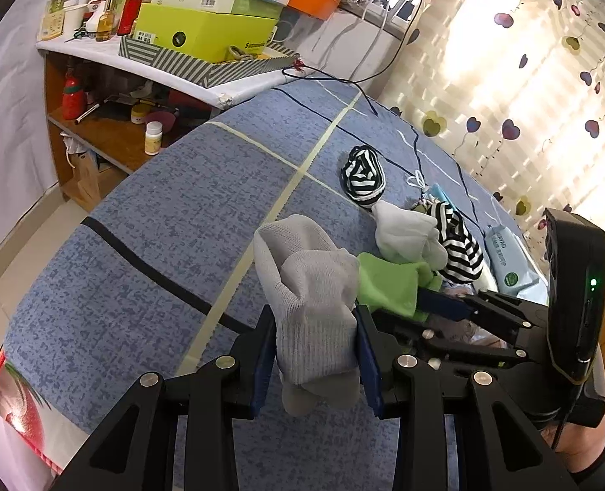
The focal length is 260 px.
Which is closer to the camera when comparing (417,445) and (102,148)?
(417,445)

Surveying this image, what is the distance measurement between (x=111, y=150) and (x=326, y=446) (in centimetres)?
70.2

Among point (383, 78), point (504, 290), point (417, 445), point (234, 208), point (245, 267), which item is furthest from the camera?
point (383, 78)

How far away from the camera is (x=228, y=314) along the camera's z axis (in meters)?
0.139

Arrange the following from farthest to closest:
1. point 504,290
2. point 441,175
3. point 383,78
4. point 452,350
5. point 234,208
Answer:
point 383,78
point 441,175
point 504,290
point 234,208
point 452,350

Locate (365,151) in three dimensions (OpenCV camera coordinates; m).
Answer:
(0.069, -0.103, 0.264)

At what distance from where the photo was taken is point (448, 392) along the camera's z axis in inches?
2.43

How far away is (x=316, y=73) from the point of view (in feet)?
1.623

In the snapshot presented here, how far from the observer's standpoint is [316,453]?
10.9 cm

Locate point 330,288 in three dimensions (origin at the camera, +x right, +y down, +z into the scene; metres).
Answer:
(0.011, 0.017, 0.098)

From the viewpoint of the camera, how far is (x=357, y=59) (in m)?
0.586

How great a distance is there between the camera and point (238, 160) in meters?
0.213

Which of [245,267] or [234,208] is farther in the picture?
[234,208]

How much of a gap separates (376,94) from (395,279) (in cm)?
61.5

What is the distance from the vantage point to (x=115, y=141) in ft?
1.623

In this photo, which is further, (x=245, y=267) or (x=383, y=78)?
(x=383, y=78)

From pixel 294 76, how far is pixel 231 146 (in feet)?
1.014

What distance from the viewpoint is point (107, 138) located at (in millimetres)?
489

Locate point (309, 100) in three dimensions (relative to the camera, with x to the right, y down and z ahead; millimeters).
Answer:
(9, -227, 360)

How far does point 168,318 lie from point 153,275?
27 mm

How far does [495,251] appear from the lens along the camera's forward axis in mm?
341

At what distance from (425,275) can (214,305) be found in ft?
0.531

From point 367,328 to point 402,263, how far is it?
0.402 feet
